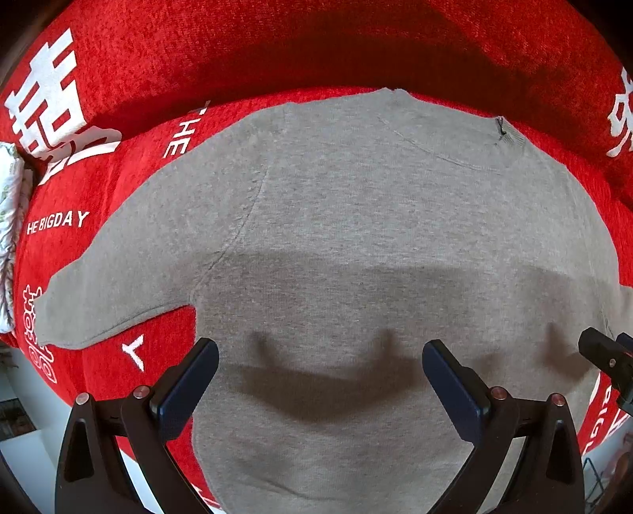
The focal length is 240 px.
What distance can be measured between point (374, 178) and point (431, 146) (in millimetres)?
68

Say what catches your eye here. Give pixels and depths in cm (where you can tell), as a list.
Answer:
- small grey sweater [356, 222]: 16.6 cm
- red blanket [277, 51]
- white patterned cloth [10, 222]

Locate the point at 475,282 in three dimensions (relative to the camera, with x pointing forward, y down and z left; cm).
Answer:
(15.1, 1.2, -11.6)

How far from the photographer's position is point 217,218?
177 millimetres

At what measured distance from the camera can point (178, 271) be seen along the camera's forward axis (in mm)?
170

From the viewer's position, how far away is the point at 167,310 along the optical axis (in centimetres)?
16.5

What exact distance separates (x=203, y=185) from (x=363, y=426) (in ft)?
0.733

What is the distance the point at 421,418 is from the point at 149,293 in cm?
23.0

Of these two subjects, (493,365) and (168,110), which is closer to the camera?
(493,365)

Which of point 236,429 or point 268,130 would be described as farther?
point 268,130

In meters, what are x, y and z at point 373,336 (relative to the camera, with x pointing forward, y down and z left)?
(0.149, 0.045, -0.036)

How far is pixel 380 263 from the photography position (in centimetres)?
15.9

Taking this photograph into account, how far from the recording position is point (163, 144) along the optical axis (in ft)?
0.735

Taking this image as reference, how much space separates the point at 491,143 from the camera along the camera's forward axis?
174 mm

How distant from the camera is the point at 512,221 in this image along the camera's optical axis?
0.516ft

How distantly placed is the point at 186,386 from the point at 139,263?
155 mm

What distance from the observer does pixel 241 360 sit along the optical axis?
150 millimetres
